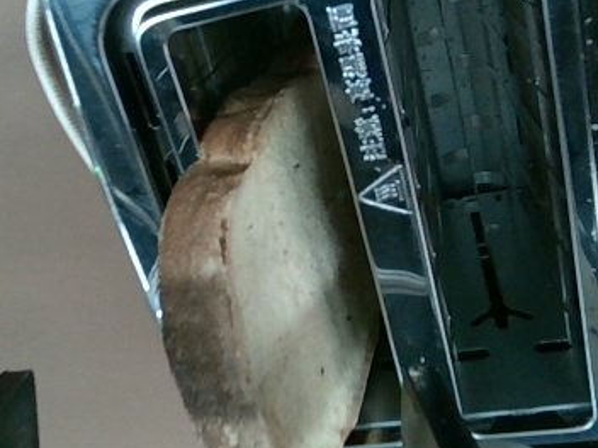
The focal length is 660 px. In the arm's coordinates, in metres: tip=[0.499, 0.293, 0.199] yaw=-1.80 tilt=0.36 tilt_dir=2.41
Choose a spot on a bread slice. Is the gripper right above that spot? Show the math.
Bread slice: at (267, 291)
Going straight down, the gripper lands at: (222, 386)
Gap right in the image ≈ 0.011 m
Gap up in the image ≈ 0.027 m
Image right, in the arm's axes = (cos(yaw), sin(yaw)) = (cos(-1.80), sin(-1.80)) = (-0.227, -0.974)
Image up, in the arm's axes = (-sin(yaw), cos(yaw)) = (0.974, -0.227)
Move = gap right × image right + gap up × image up = 0.011 × (-0.227, -0.974) + 0.027 × (0.974, -0.227) = (0.024, -0.017) m
Target = tip + move = (0.499, 0.293) + (0.024, -0.017) = (0.523, 0.276) m
Length of the move = √(0.024² + (-0.017)²) = 0.029 m
Lined up (within 0.02 m)? 0.029 ≥ 0.02, so no
